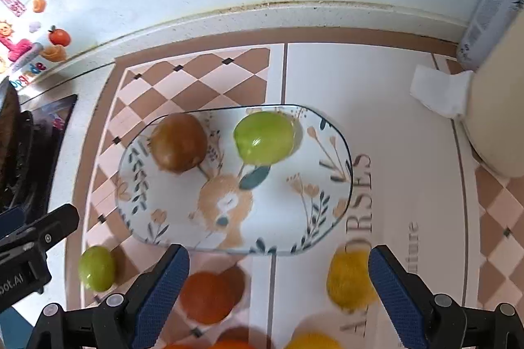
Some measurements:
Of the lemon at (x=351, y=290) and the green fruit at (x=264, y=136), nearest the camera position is the lemon.
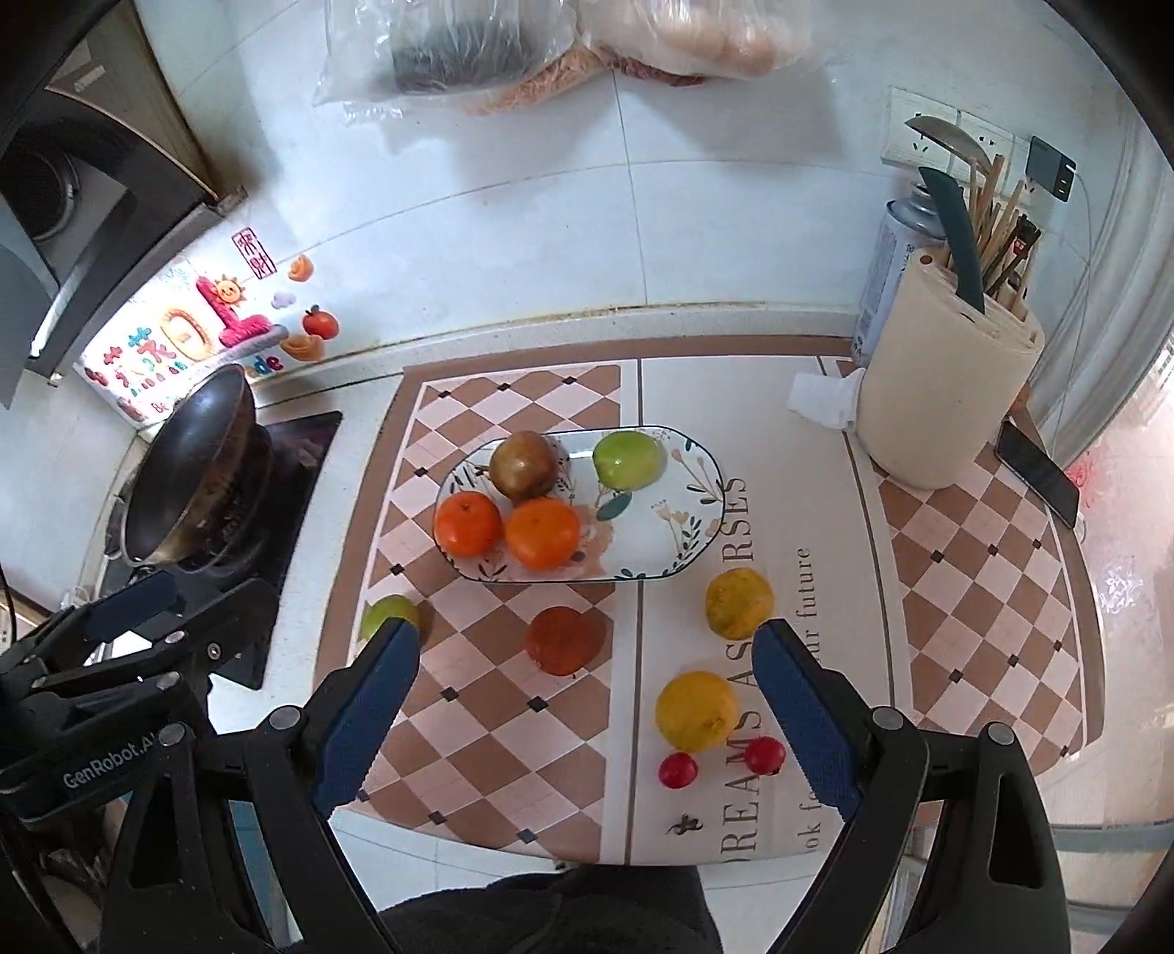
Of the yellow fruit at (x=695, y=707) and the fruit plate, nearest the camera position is the yellow fruit.
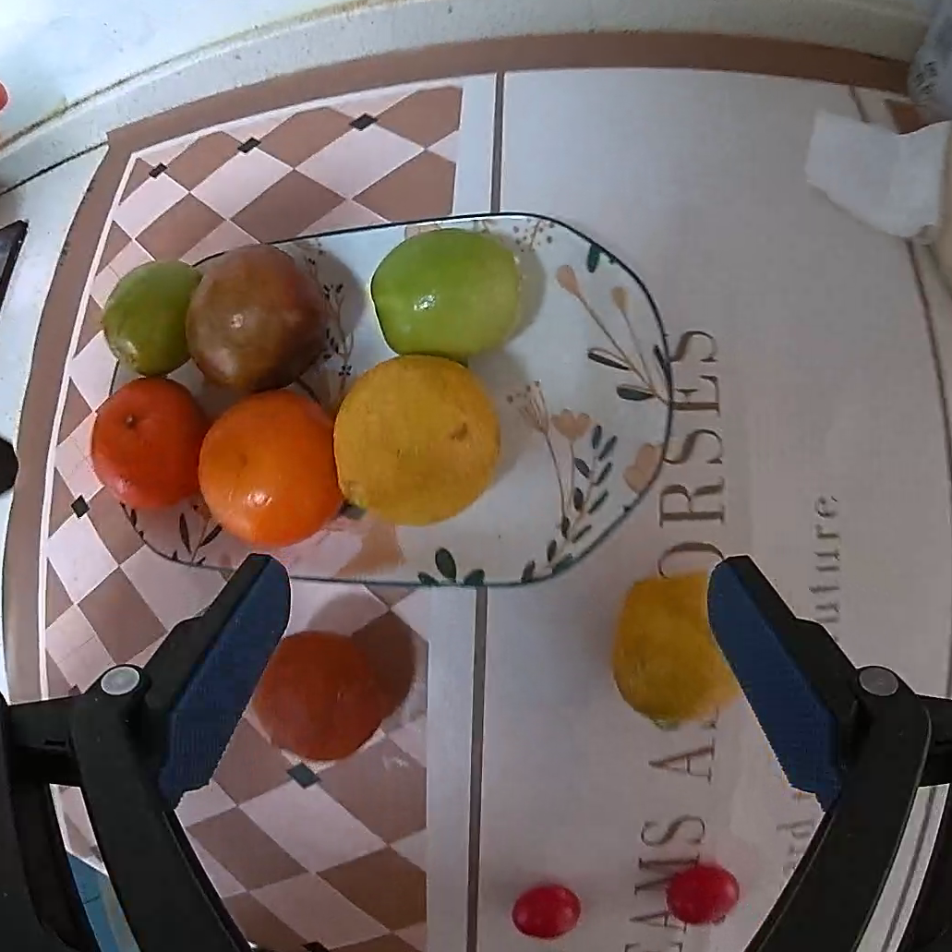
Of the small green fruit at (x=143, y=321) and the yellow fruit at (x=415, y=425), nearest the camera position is the yellow fruit.
